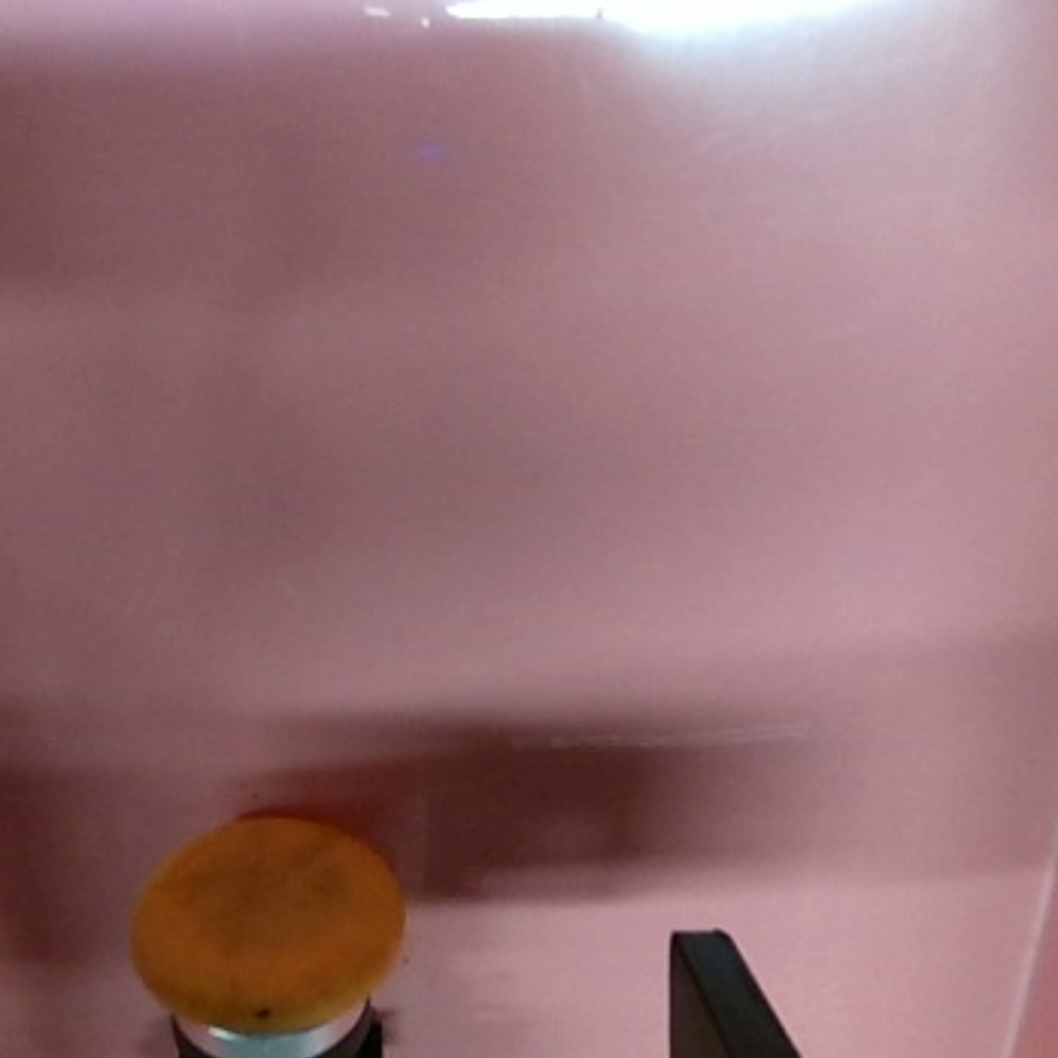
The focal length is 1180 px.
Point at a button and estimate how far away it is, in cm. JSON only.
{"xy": [274, 965], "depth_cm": 16.1}
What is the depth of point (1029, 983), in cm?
18.4
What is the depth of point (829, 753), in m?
0.175
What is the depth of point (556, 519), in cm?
16.3
